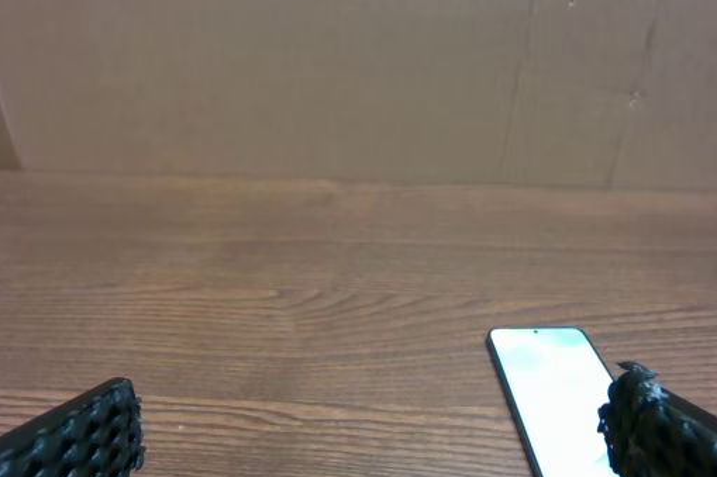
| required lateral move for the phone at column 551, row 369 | Right. |
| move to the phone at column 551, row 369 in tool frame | 0.134 m to the right, 0.148 m down, 0.177 m forward. |
